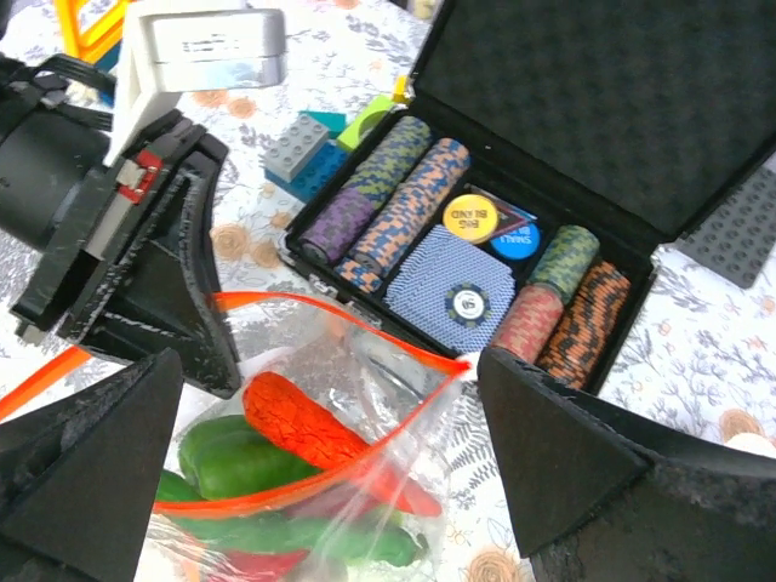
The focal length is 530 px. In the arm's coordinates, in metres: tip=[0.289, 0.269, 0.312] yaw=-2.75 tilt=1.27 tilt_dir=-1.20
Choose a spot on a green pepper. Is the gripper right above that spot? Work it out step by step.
Green pepper: pixel (267, 532)
Where the gripper would land: (318, 432)
Error right in the image ~ -0.025 m
Error up in the image ~ -0.048 m
Image right, in the arm's axes = (cos(yaw), sin(yaw)) = (cos(-2.75), sin(-2.75)) = (-0.924, -0.382)
Image up, in the arm's axes = (-sin(yaw), cos(yaw)) = (0.382, -0.924)
Move = error right * image right + error up * image up = -0.025 * (-0.924, -0.382) + (-0.048) * (0.382, -0.924) = (0.005, 0.054) m
Target = tip + move = (0.289, 0.269) + (0.005, 0.054) = (0.294, 0.323) m
Length of the move = sqrt(0.005**2 + 0.054**2) = 0.054 m
Lined up (within 0.02 m)? 0.054 >= 0.02, so no
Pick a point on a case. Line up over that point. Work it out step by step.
Case: pixel (620, 106)
Where the gripper would land: (318, 432)
Error right in the image ~ 0.260 m
Error up in the image ~ 0.284 m
Image right, in the arm's axes = (cos(yaw), sin(yaw)) = (cos(-2.75), sin(-2.75)) = (-0.924, -0.382)
Image up, in the arm's axes = (-sin(yaw), cos(yaw)) = (0.382, -0.924)
Move = error right * image right + error up * image up = 0.260 * (-0.924, -0.382) + 0.284 * (0.382, -0.924) = (-0.132, -0.362) m
Target = tip + move = (0.289, 0.269) + (-0.132, -0.362) = (0.157, -0.093) m
Length of the move = sqrt((-0.132)**2 + (-0.362)**2) = 0.385 m
Lined up before moving (within 0.02 m)? 0.385 >= 0.02, so no
